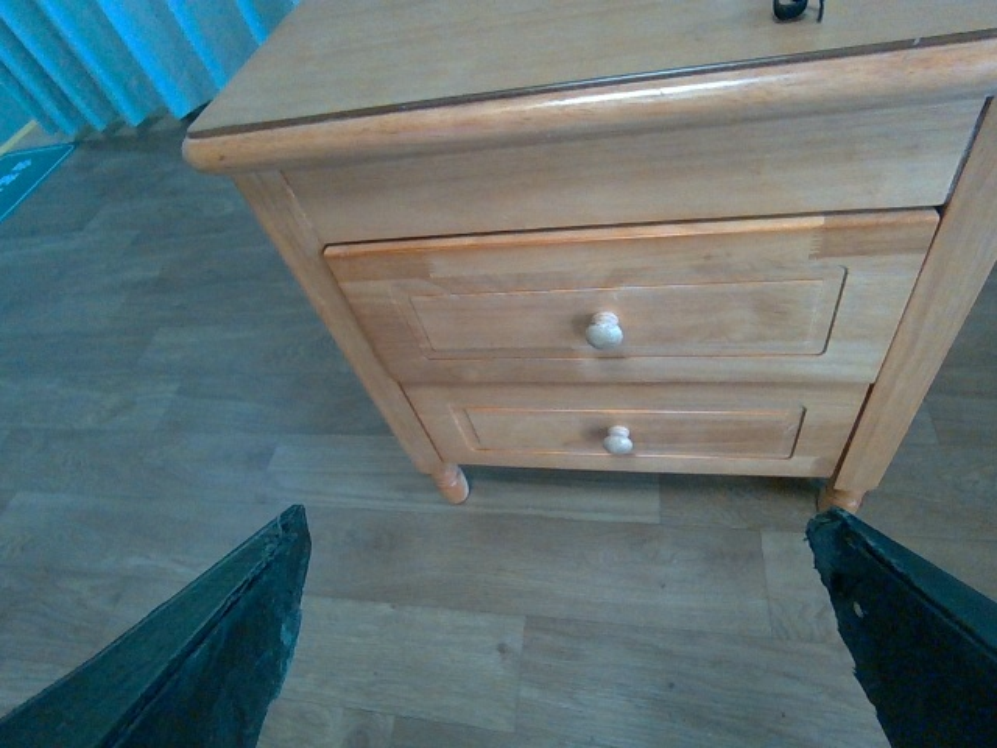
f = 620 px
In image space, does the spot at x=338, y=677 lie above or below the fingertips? Below.
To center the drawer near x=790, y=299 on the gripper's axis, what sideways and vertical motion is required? 174 millimeters to the right; 80 millimeters down.
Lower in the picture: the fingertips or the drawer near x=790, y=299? The fingertips.
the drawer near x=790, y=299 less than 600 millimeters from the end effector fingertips Yep.
